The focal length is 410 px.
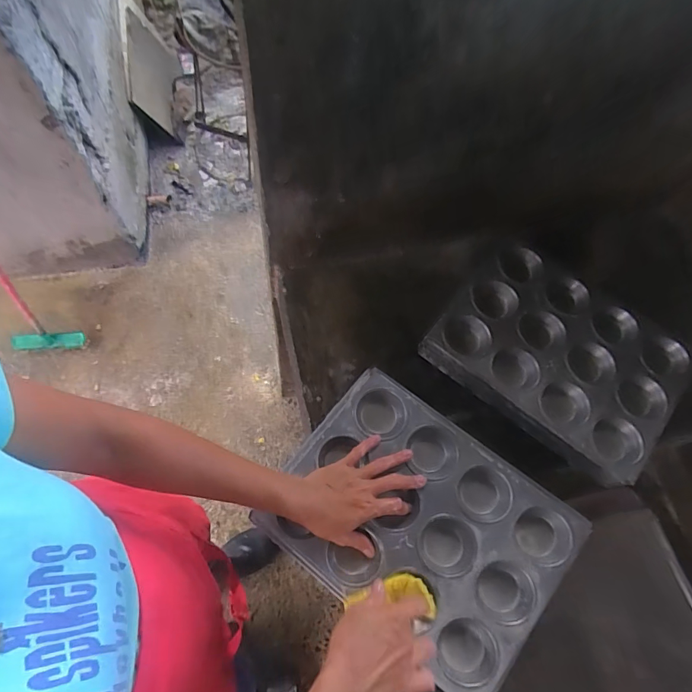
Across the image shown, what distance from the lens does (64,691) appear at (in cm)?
17.6

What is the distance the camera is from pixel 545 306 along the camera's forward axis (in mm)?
643

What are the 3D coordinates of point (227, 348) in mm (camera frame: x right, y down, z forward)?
(-430, 21, 1445)

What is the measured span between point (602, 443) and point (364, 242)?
0.444 meters

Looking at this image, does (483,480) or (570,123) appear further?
(570,123)

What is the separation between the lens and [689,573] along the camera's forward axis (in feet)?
2.211

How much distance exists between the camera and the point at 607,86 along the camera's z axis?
0.547 meters

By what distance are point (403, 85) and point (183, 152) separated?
1.835 m

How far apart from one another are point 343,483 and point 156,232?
1606 mm

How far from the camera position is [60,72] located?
115.4 centimetres

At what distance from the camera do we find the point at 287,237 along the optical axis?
62.1 cm

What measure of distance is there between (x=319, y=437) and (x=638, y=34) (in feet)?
1.778

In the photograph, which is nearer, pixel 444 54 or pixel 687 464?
pixel 444 54

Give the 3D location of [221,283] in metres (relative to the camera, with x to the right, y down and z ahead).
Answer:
(-0.494, -0.228, 1.616)

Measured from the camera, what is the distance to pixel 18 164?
3.856 feet

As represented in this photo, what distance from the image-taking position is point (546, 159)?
0.631 meters

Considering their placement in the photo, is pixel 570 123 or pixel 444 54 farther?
pixel 570 123

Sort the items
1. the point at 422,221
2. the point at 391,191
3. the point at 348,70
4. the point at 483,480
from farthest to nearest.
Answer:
the point at 422,221, the point at 391,191, the point at 483,480, the point at 348,70

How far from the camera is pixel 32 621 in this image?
18.5 centimetres

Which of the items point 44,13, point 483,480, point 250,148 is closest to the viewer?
point 483,480

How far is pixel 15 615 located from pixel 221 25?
2.029m

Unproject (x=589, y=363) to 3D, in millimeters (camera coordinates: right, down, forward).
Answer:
(356, 34, 651)

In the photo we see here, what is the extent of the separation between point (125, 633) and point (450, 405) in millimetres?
498
